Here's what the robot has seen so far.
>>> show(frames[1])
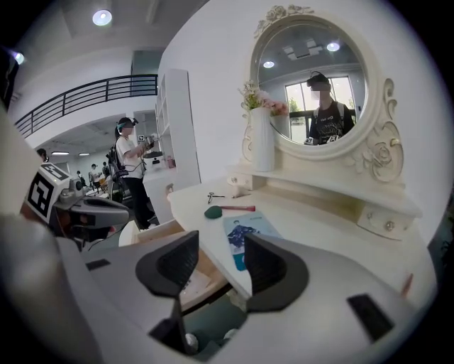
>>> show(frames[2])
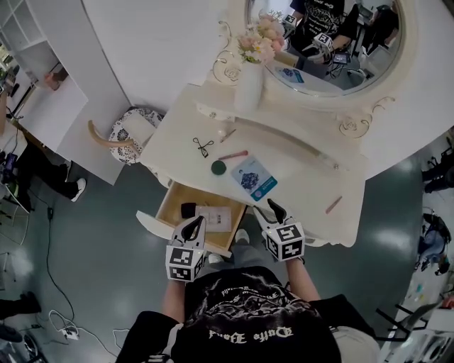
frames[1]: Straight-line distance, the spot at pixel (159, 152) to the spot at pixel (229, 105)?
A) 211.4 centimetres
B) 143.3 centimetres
A
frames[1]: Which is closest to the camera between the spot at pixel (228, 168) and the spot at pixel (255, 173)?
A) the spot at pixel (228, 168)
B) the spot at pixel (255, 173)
B
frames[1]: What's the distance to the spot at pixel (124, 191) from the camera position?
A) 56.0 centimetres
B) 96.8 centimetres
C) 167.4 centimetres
C
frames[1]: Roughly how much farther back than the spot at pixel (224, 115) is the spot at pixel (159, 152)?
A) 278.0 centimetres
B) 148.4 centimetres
B
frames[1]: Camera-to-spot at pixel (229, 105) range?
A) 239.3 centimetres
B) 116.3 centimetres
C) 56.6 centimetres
C
